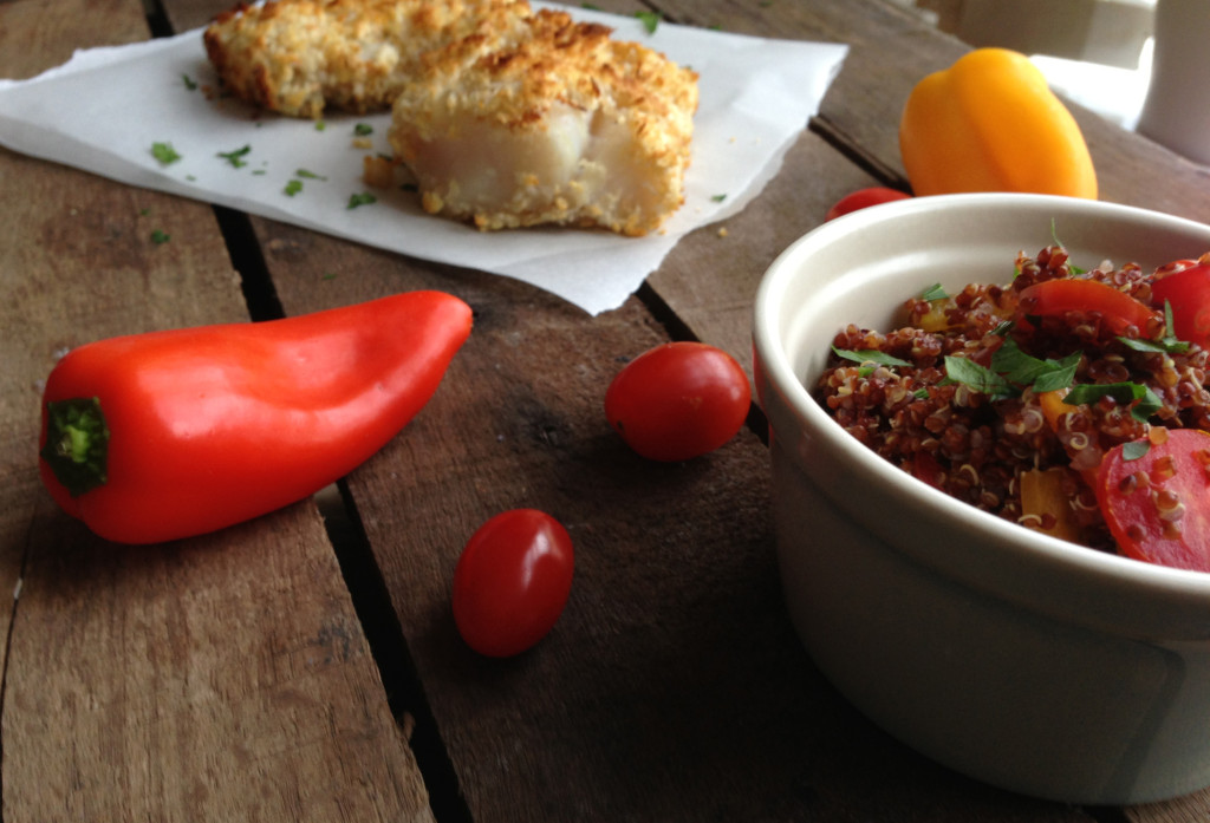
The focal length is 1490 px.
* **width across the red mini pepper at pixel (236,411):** 3.6 centimeters.
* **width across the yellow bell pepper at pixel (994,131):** 4.7 centimeters.
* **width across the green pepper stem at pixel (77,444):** 1.2 centimeters.
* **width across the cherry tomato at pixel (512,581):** 2.0 centimeters.
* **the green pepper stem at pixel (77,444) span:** 1.7 centimeters.
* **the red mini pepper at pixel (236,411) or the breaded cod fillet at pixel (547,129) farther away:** The breaded cod fillet.
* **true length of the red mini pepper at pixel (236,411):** 8.2 centimeters.
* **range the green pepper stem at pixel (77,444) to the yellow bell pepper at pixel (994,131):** 22.3 centimeters.
